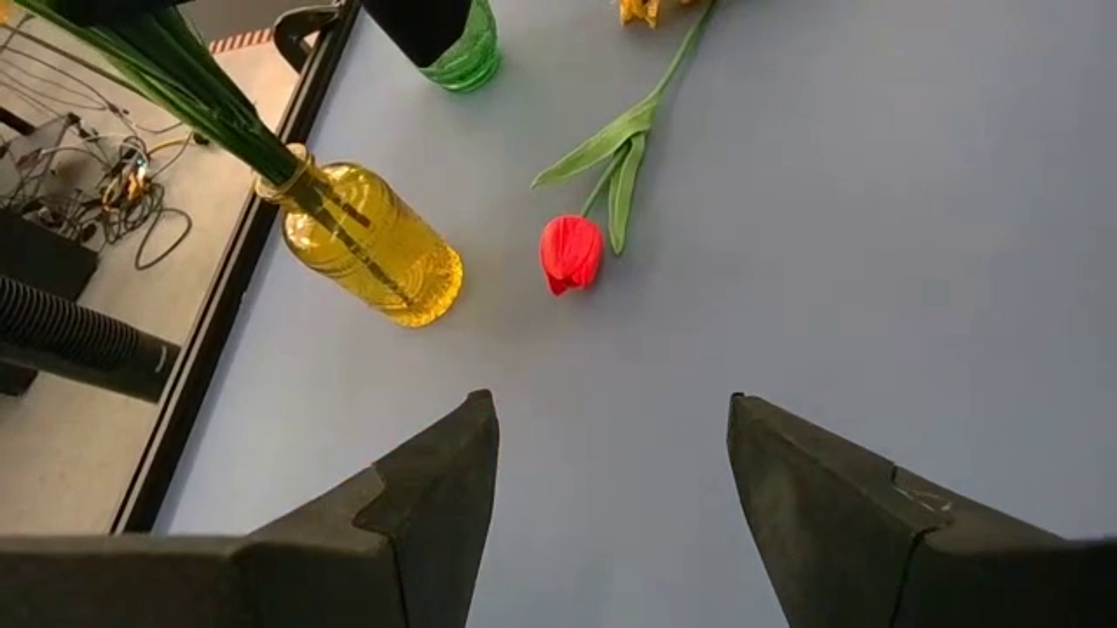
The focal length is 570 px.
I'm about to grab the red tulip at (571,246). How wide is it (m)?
0.033 meters

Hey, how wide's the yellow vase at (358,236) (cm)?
5.8 centimeters

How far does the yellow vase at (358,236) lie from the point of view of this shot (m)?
0.301 meters

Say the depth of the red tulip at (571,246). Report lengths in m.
0.313 meters

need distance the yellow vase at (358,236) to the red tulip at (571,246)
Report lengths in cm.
11.4 centimeters

